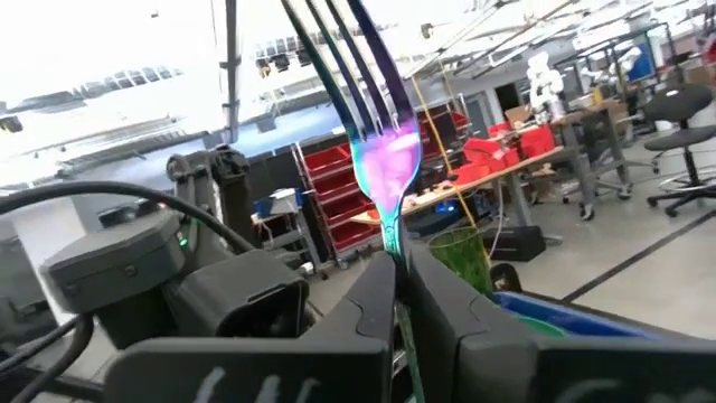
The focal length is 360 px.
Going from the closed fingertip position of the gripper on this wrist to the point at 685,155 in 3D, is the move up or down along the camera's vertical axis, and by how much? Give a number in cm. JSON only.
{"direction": "up", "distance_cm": 38.2}

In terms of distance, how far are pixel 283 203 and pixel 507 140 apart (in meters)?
2.165

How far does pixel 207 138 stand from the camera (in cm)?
452.7

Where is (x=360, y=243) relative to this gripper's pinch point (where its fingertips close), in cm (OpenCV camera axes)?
(1.9, 42.8, 392.4)

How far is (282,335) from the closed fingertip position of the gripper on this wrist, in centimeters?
9.6

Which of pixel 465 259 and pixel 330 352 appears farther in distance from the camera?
pixel 465 259

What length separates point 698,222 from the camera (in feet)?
7.867

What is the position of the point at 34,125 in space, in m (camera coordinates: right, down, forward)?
(-3.186, -0.759, 3.529)

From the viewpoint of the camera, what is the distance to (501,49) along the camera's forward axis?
478.0 centimetres

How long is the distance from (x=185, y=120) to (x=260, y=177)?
133.5 cm

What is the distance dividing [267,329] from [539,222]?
3.756m

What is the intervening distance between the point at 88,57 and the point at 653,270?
14.844 ft

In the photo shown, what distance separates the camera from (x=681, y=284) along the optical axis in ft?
6.056

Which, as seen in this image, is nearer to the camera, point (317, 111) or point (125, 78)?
point (125, 78)

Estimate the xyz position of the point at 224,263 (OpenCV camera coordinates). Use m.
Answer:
(-0.062, 0.028, 0.167)

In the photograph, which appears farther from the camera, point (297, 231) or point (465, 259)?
point (297, 231)

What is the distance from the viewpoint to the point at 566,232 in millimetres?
2998

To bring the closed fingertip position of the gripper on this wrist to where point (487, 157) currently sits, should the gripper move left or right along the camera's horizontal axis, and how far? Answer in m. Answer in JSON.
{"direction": "right", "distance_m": 0.945}

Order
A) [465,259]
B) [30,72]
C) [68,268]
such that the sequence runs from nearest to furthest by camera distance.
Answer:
[68,268] → [465,259] → [30,72]

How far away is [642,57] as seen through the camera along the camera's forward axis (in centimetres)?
368.5

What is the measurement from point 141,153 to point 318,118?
2.194 meters

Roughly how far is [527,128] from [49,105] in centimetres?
437.7

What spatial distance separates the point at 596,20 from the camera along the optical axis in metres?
4.367

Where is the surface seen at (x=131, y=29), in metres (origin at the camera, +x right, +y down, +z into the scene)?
(-1.934, -1.480, 3.061)

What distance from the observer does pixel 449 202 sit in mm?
3360

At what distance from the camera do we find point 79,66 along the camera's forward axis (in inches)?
126.15

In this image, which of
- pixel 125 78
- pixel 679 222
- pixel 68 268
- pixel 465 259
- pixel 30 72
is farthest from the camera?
pixel 125 78
